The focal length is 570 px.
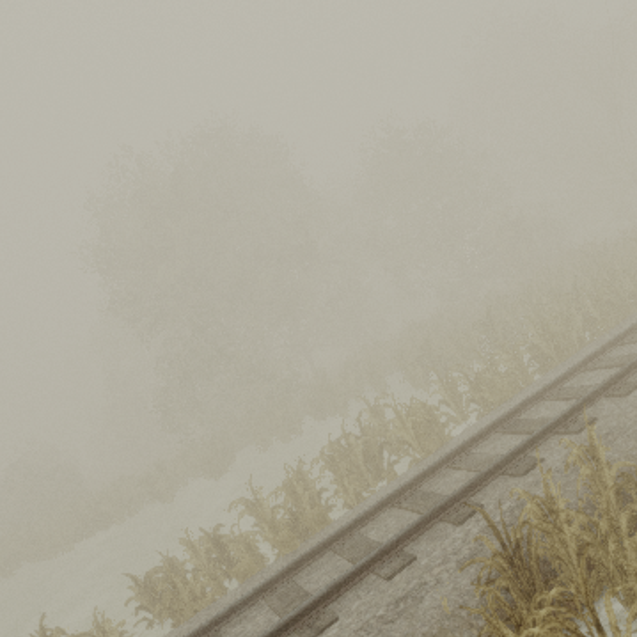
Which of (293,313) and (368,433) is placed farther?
(293,313)

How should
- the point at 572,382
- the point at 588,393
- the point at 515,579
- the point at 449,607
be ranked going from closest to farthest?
the point at 515,579, the point at 449,607, the point at 588,393, the point at 572,382

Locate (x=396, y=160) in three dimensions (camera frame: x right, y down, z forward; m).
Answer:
(4.42, -8.36, 32.06)

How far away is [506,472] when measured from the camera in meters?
7.87

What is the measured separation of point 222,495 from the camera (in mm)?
21696

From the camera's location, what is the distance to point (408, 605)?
6.15m

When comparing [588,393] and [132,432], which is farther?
[132,432]

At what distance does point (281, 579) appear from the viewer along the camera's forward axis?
8218 mm

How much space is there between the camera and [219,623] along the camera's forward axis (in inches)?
309

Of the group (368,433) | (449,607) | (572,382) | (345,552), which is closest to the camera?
(449,607)

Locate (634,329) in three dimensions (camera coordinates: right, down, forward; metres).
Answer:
(6.71, 0.22, 11.38)

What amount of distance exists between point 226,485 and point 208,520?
4.01 m

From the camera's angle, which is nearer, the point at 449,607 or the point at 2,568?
the point at 449,607

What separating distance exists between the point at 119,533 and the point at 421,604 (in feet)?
74.0

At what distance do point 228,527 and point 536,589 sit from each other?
13575mm

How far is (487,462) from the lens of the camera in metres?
8.65

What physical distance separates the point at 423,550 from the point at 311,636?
1.76 m

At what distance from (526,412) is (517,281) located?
55.6 feet

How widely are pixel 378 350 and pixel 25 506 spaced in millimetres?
23198
